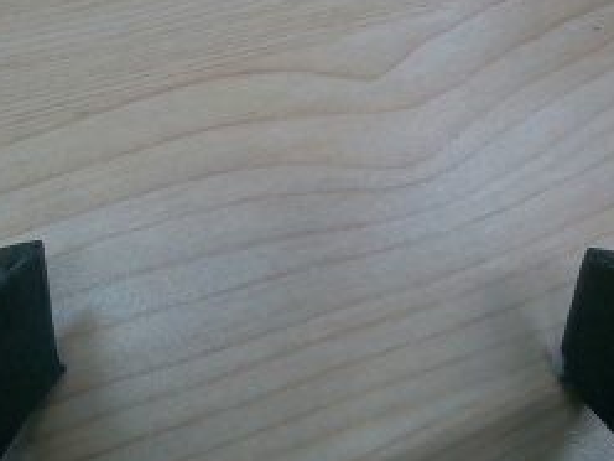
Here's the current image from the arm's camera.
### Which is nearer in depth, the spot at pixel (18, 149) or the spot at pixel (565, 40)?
Comparing how far the spot at pixel (18, 149) and the spot at pixel (565, 40) are from the camera, the nearer is the spot at pixel (18, 149).

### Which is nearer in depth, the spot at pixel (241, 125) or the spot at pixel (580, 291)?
Comparing how far the spot at pixel (241, 125) and the spot at pixel (580, 291) are from the camera, the nearer is the spot at pixel (580, 291).

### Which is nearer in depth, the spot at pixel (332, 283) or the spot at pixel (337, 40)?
Comparing how far the spot at pixel (332, 283) and the spot at pixel (337, 40) are from the camera, the nearer is the spot at pixel (332, 283).

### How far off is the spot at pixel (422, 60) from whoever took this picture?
The camera is separated from the spot at pixel (422, 60) by 13.3 centimetres.

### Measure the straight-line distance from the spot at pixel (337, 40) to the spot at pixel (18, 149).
The segment joining the spot at pixel (337, 40) and the spot at pixel (18, 149) has a length of 7.9 centimetres.

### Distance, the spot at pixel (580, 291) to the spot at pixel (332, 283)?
The Euclidean distance from the spot at pixel (580, 291) to the spot at pixel (332, 283) measures 4.1 centimetres.

